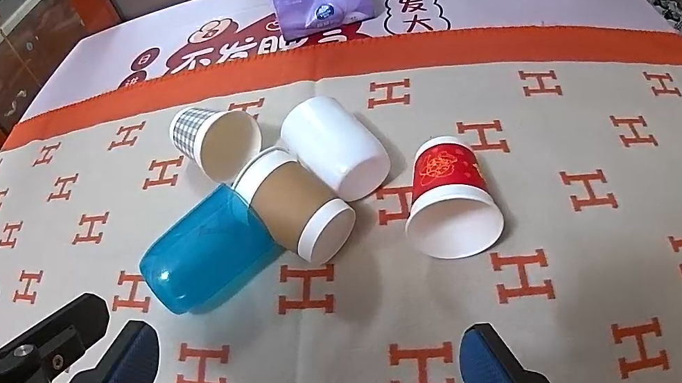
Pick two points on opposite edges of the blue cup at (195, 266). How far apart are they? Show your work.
Real size ≈ 10.8 cm
Opposite edges: (158, 299), (256, 214)
Size in the image = √((256 - 158)² + (299 - 214)²) = 130 px
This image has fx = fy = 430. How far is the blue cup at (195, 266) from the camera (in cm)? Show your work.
Distance = focal length · real size / size in the image = 430 · 10.8 / 130 = 35.7 cm
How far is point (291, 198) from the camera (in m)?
0.33
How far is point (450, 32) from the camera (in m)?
0.50
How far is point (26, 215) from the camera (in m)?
0.52
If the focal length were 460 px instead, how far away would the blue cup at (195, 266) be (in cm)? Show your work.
Distance = focal length · real size / size in the image = 460 · 10.8 / 130 = 38.2 cm
